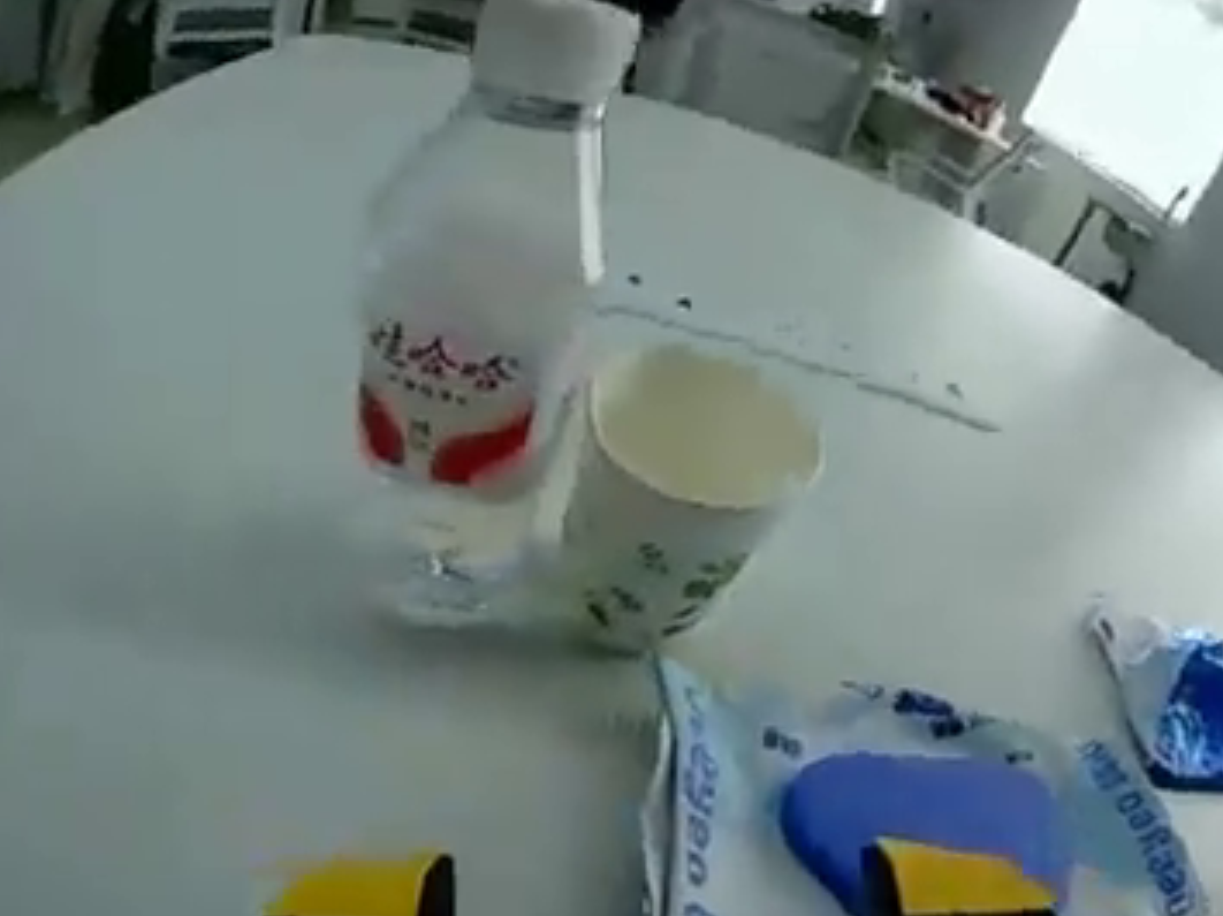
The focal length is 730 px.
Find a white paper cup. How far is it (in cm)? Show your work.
Pixel: (699, 454)
Edges: (571, 594), (751, 366)
Size in the image = sqrt((751 - 571)^2 + (594 - 366)^2) = 290 px
True size: about 9.0 cm
Depth = focal length * true size / size in the image = 730 * 9.0 / 290 = 22.7 cm
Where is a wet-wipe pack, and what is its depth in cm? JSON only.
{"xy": [768, 793], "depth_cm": 19.7}
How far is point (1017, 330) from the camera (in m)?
0.639
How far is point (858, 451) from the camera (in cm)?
37.1
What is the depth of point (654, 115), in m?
0.758
